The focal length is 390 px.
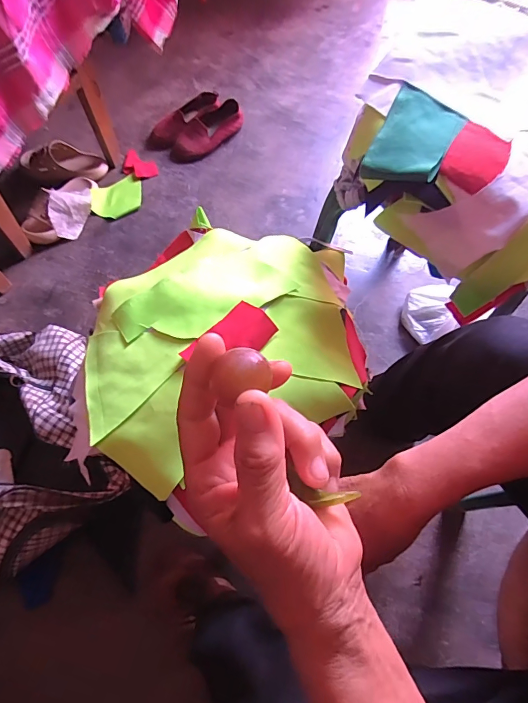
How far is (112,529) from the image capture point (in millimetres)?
612

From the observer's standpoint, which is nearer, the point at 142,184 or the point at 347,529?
the point at 347,529

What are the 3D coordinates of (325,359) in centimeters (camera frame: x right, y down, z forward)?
(7.0, 1.0, 45.8)

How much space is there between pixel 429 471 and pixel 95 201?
38.29 inches

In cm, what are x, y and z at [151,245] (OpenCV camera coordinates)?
(-27.1, -25.3, 93.1)

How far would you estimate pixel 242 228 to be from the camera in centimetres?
98.1

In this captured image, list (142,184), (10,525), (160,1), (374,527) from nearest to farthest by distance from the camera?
(374,527)
(10,525)
(160,1)
(142,184)

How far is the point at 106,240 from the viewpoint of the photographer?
3.056 feet

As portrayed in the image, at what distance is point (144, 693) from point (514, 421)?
63.2cm

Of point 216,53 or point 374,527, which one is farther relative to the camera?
point 216,53

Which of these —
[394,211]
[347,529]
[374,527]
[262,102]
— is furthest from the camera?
[262,102]

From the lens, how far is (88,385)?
44.9 centimetres

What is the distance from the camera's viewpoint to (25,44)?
572 millimetres

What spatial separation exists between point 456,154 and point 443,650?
0.703 meters

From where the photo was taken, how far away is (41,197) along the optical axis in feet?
2.960

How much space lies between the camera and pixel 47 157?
0.972 m

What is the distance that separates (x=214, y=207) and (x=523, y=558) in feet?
3.001

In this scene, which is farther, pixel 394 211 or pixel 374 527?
pixel 394 211

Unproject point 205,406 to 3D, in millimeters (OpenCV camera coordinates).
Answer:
(-28, 26, 183)

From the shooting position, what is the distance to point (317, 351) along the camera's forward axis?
0.459 meters

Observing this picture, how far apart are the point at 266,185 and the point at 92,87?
45.4 cm

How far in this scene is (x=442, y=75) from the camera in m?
0.481

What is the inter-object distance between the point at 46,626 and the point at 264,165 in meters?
1.125
